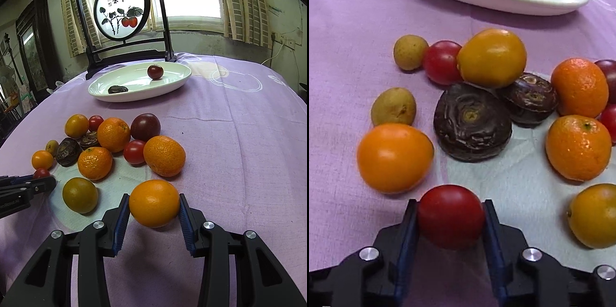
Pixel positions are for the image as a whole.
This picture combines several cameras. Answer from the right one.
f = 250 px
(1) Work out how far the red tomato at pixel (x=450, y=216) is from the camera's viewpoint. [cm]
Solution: 10.2 centimetres
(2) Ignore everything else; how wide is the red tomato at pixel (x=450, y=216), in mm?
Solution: 29 millimetres
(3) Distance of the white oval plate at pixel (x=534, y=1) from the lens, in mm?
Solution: 185 millimetres
